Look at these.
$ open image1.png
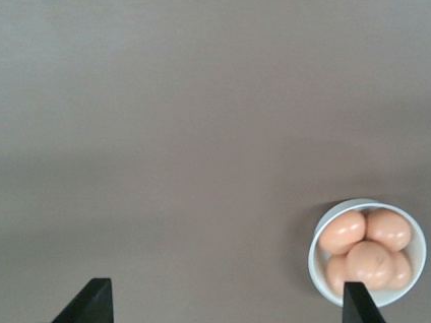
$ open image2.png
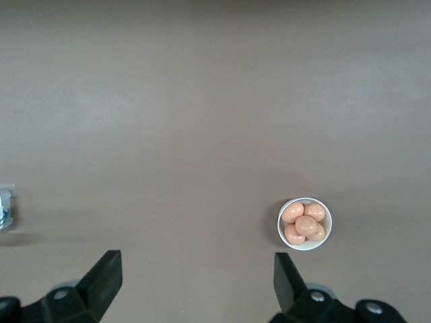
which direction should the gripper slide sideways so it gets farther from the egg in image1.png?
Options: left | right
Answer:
left
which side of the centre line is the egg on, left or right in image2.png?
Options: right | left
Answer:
right
